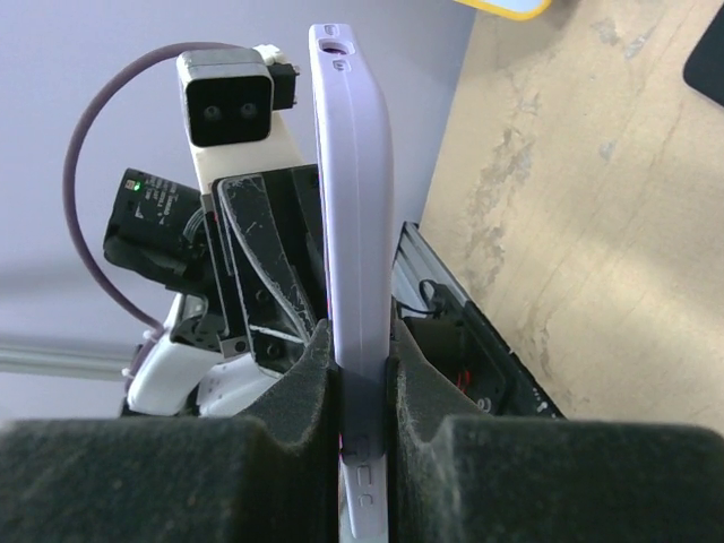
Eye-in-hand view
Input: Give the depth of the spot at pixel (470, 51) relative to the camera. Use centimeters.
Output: 60.9 centimeters
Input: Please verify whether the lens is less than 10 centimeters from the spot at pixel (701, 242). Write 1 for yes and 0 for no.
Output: 0
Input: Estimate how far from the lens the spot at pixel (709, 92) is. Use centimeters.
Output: 25.7 centimeters
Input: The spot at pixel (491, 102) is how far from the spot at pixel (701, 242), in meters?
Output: 0.323 meters
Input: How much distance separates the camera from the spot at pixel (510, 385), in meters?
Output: 0.408 meters
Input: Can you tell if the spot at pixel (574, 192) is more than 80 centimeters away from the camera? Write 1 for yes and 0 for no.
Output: 0
